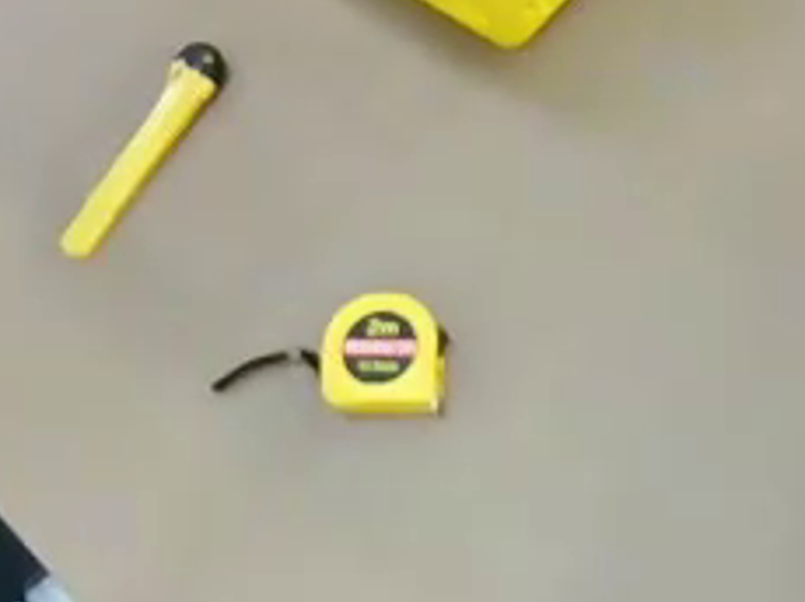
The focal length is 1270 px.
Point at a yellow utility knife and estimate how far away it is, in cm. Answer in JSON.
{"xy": [201, 75], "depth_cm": 69.8}
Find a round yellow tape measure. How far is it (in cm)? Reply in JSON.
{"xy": [379, 358], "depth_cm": 61.0}
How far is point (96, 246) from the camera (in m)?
0.685
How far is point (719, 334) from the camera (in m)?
0.610
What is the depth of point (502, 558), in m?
0.589
